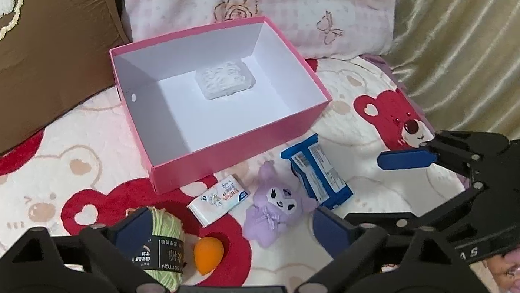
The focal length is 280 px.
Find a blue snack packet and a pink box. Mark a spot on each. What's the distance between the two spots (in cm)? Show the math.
Blue snack packet: at (324, 185), depth: about 43.3 cm
Pink box: at (188, 136), depth: about 45.4 cm
Offset across the image: about 23.6 cm
Depth offset = 45.4 - 43.3 = 2.1 cm
Distance = sqrt(offset across the image^2 + depth offset^2) = sqrt(23.6^2 + 2.1^2) = 23.7 cm
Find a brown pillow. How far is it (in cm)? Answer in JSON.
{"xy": [26, 26], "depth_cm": 29.5}
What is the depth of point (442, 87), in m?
0.703
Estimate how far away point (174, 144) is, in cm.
44.3
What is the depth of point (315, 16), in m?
0.513
